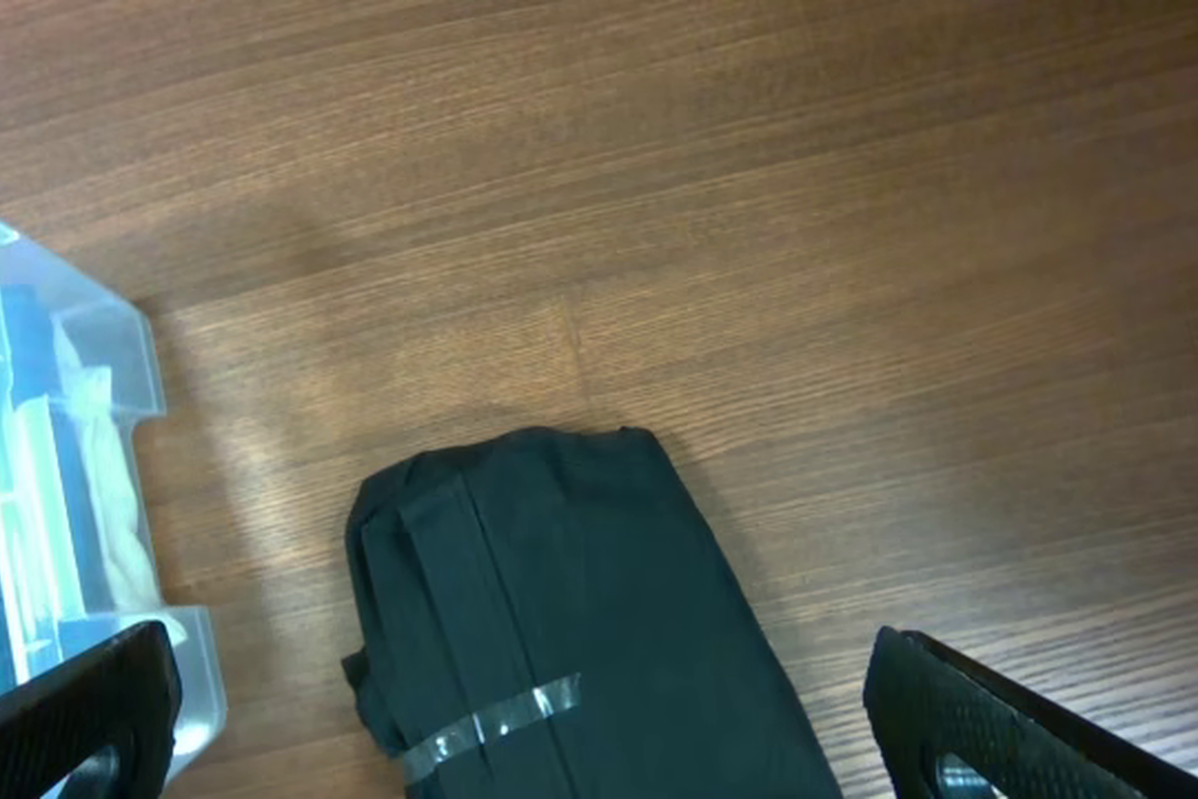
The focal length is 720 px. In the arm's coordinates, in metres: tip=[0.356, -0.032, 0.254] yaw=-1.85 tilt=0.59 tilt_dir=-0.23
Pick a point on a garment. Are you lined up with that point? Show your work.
Garment: pixel (537, 567)
Going straight down, the gripper lands at: (559, 557)
Error right in the picture ≈ -0.008 m
Error up in the picture ≈ -0.004 m
Picture right, in the arm's axes = (cos(yaw), sin(yaw)) = (cos(-1.85), sin(-1.85)) = (-0.276, -0.961)
Picture up, in the arm's axes = (-sin(yaw), cos(yaw)) = (0.961, -0.276)
Move = error right × picture right + error up × picture up = -0.008 × (-0.276, -0.961) + (-0.004) × (0.961, -0.276) = (-0.002, 0.009) m
Goal = tip + move = (0.356, -0.032) + (-0.002, 0.009) = (0.354, -0.023) m
Distance to move = √((-0.002)² + 0.009²) = 0.009 m
Lined up (within 0.02 m)? 0.009 < 0.02, so yes
